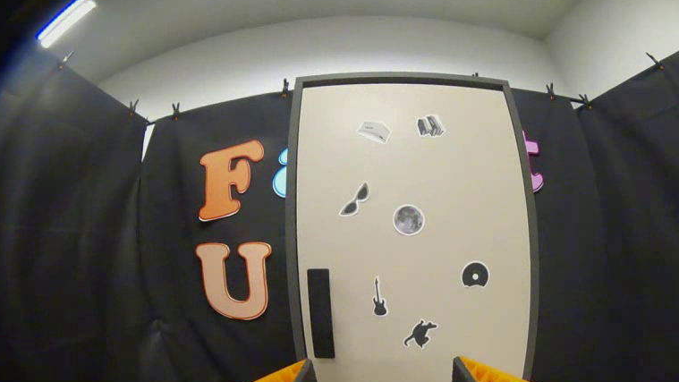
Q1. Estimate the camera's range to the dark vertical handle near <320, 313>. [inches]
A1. 13.7

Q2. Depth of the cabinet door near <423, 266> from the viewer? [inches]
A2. 14.2

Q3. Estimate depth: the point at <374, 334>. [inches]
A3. 13.6

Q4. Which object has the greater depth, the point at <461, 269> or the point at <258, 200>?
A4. point at <258, 200>

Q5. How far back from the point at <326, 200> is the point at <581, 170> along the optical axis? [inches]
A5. 22.4

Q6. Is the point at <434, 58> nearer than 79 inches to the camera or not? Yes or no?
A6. yes

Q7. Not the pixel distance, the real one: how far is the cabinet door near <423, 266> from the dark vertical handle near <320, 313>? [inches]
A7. 6.1

